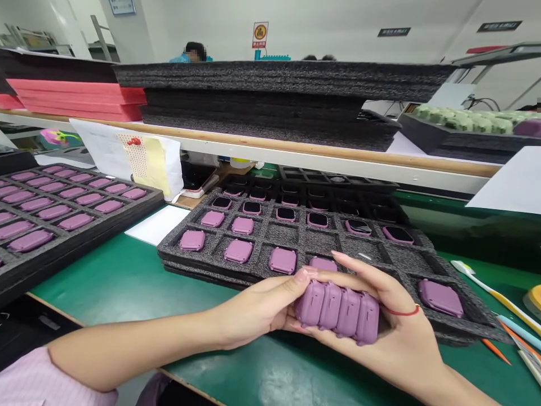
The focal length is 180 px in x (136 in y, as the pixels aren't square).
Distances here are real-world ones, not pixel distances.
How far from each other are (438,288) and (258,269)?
24.1cm

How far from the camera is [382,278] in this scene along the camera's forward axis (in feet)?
0.538

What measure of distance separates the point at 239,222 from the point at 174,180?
0.206 metres

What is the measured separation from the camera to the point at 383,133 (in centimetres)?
27.0

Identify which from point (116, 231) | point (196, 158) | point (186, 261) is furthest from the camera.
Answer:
point (196, 158)

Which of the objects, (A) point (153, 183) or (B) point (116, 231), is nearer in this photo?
(B) point (116, 231)

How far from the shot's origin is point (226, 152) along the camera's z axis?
32.0 cm

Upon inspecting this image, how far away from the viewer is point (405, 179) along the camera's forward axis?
303 mm

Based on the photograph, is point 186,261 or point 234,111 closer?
point 186,261

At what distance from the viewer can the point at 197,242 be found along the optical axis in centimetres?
27.3

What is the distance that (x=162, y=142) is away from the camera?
0.326m

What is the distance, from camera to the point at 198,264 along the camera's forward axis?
9.96 inches

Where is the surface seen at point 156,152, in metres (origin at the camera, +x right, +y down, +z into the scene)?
(-0.242, -0.143, 0.344)

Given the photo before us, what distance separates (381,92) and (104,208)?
498 mm

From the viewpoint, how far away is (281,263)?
0.884ft

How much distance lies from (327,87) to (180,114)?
0.236m

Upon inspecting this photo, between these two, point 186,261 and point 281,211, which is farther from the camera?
point 281,211

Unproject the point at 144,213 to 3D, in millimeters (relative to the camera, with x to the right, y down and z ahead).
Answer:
(-303, 34, 382)

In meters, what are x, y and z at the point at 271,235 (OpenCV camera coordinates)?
(-0.002, 0.080, 0.334)

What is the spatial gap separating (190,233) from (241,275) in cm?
12.2

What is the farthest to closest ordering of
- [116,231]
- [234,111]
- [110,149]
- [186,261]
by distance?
[110,149] > [116,231] > [234,111] > [186,261]

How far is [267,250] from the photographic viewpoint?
30.2 centimetres

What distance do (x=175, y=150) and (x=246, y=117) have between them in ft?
0.520
